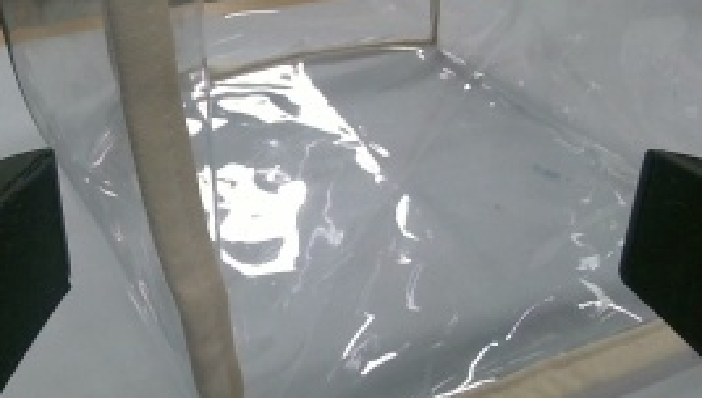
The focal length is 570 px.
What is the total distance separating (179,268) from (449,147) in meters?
0.19

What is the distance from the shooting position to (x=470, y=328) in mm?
190

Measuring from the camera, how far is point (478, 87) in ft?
1.10

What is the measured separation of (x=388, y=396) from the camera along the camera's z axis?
168mm

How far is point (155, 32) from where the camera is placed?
9.1 centimetres

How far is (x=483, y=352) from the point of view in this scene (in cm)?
18.3

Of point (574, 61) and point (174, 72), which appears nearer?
point (174, 72)

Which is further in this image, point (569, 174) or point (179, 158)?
point (569, 174)

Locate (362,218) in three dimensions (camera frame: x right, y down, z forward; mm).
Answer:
(4, 8, 230)

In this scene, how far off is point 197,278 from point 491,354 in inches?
4.28

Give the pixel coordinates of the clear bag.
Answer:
(409, 239)

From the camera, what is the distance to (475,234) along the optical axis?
0.23 m

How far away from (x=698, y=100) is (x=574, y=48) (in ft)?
0.27

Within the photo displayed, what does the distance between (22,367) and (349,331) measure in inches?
4.09

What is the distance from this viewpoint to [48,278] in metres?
0.08

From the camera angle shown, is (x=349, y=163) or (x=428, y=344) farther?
(x=349, y=163)

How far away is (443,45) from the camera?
1.261 ft

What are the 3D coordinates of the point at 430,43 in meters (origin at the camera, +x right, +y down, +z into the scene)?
(0.053, -0.106, 0.387)
